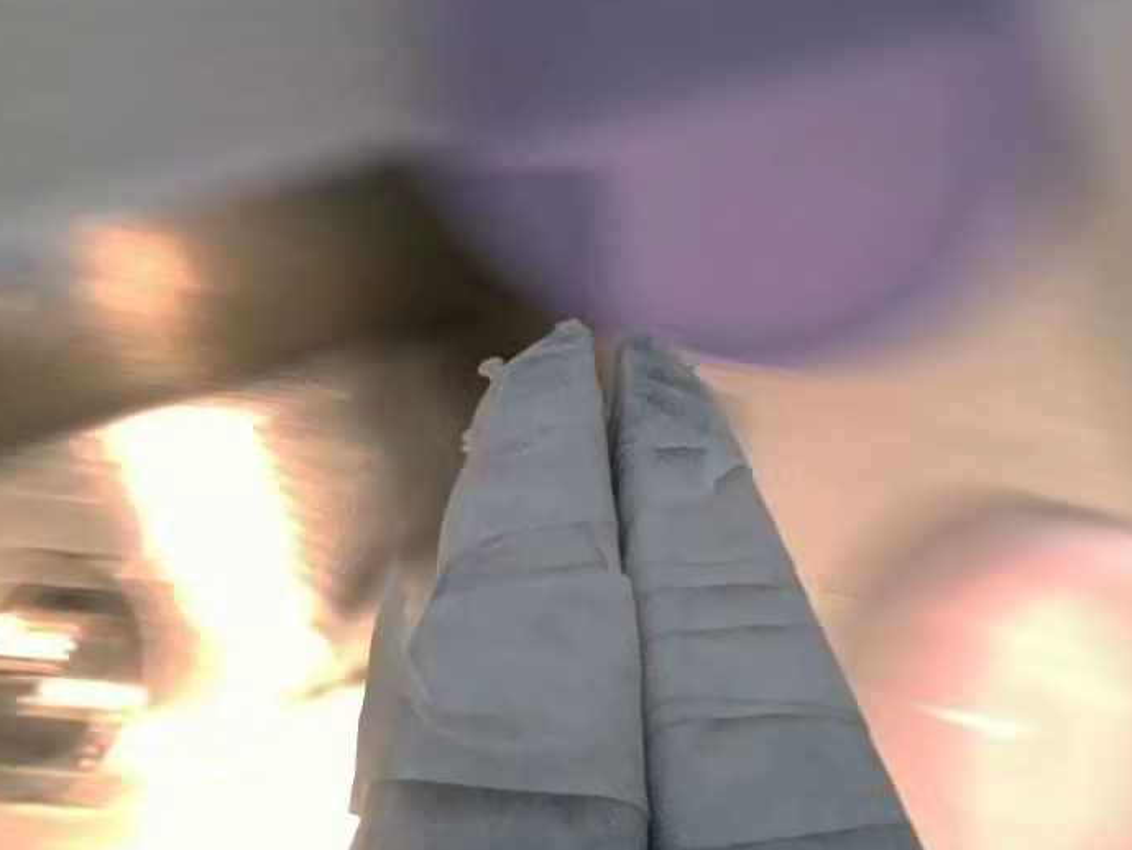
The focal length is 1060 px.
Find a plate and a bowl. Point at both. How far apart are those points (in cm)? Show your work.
Plate: at (736, 148), depth ≈ 35.4 cm
Bowl: at (1081, 740), depth ≈ 33.7 cm
Difference in the image plane ≈ 22.3 cm
Depth difference = 35.4 - 33.7 = 1.7 cm
Distance = √(difference in the image plane² + depth difference²) = √(22.3² + 1.7²) = 22.4 cm
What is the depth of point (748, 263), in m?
0.34
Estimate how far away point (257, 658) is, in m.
0.54
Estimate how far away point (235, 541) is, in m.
0.55
